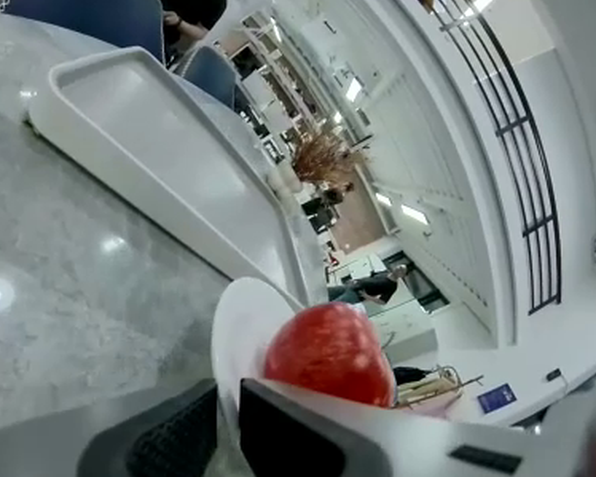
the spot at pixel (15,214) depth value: 7 cm.
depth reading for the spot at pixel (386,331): 395 cm.
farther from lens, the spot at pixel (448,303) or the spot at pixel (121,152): The spot at pixel (448,303).
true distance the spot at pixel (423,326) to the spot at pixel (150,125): 431 cm.
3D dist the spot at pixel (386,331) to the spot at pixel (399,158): 295 cm.
